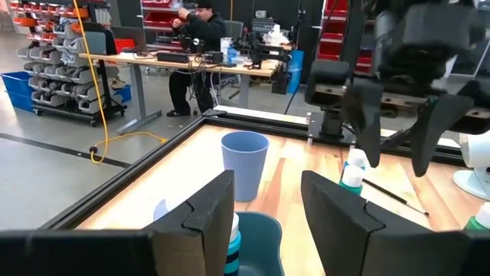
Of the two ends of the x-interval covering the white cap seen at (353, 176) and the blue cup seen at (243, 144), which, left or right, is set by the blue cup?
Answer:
left
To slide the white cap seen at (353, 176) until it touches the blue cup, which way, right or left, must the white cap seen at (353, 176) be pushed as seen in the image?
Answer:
left
